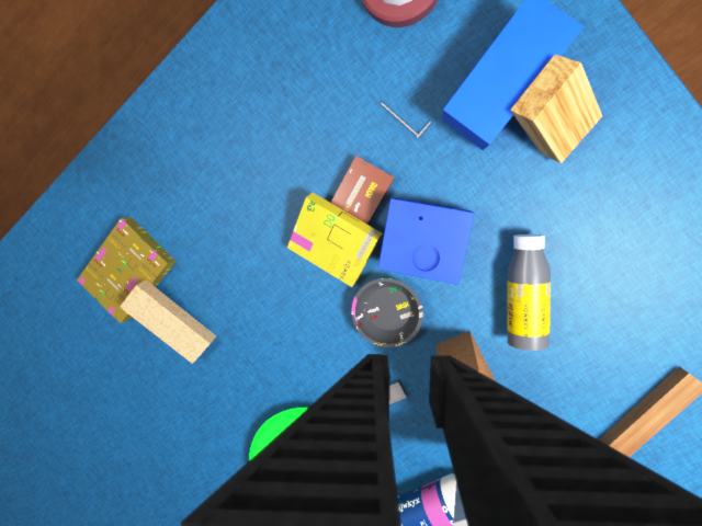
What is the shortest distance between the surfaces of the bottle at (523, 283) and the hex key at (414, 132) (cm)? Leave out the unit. 14.9
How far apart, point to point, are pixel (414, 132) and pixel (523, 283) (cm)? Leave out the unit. 20.2
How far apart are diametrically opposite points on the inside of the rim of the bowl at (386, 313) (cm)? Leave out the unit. 7.5
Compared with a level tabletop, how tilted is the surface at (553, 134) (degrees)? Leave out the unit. 52
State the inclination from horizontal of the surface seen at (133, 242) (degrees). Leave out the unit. 0
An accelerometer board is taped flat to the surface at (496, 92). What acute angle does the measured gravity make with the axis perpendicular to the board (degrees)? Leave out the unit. 0
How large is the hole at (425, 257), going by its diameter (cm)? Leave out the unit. 2.8
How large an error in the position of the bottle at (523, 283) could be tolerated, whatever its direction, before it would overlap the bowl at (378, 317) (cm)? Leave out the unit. 9.2
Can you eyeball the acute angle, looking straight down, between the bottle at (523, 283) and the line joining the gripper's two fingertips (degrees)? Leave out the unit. 86
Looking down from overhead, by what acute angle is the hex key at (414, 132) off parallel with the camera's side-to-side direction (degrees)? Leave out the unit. 41
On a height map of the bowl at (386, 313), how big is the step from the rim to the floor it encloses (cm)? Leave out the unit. 1.8
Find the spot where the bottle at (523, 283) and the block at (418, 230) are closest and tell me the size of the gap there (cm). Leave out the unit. 4.8
